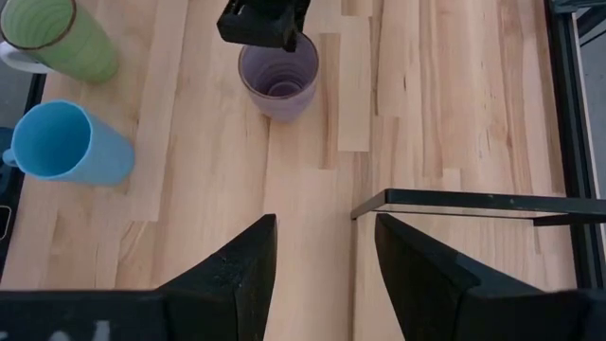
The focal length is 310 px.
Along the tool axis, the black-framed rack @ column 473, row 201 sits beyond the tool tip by 10 cm.
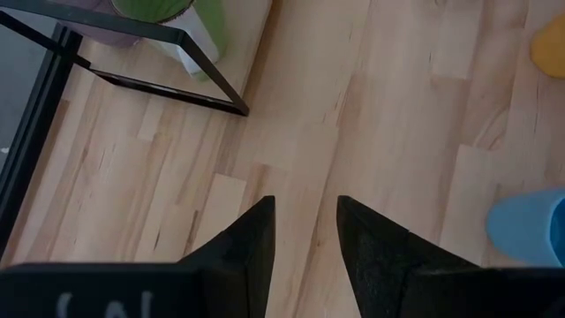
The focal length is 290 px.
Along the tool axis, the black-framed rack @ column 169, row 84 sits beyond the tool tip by 25 cm.
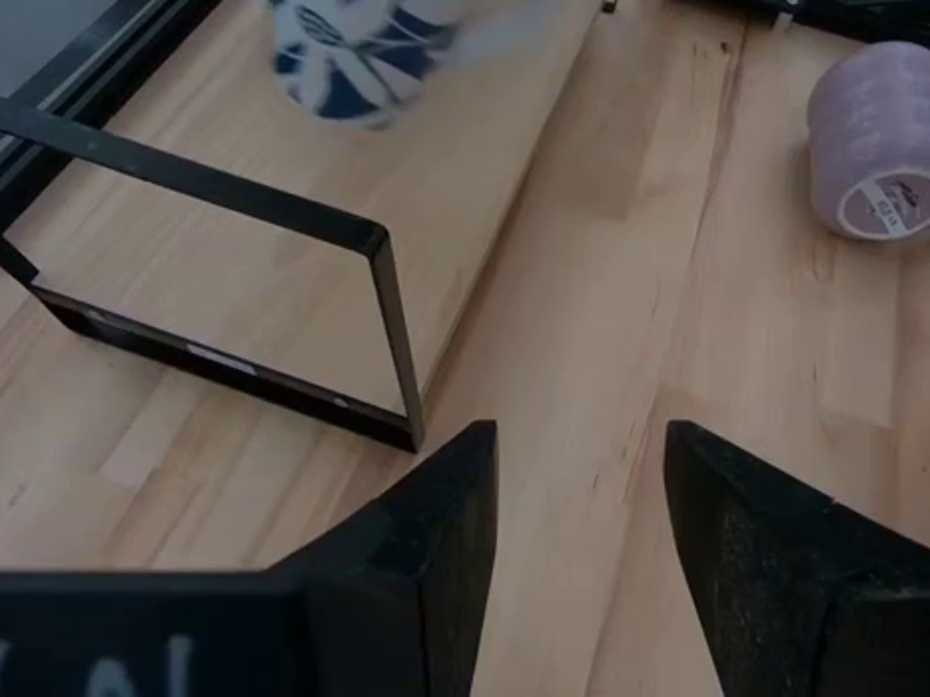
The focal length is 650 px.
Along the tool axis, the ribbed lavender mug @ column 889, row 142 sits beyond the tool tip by 29 cm.
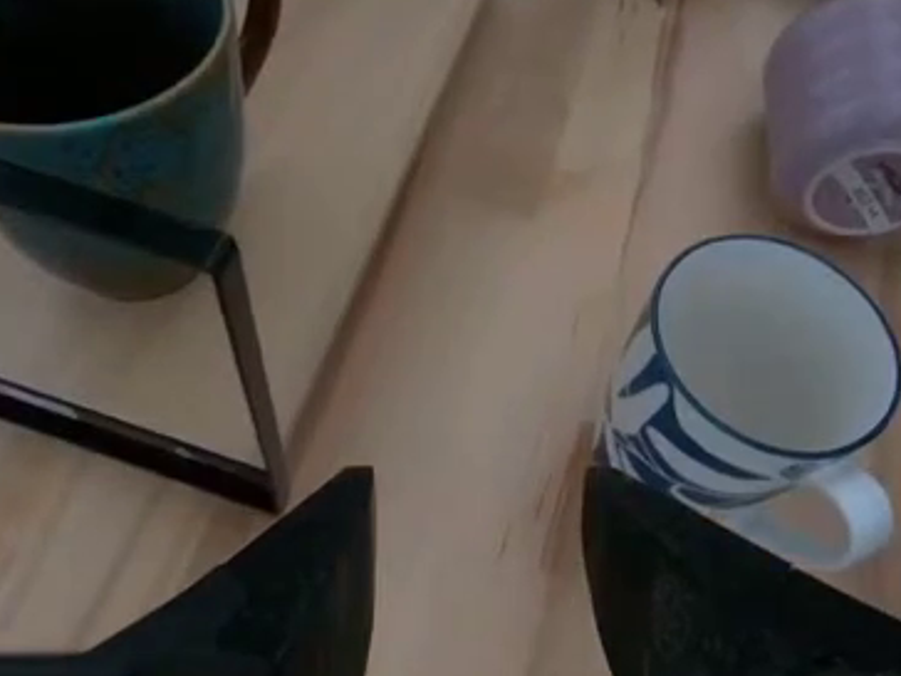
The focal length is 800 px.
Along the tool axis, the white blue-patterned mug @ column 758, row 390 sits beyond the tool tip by 14 cm.
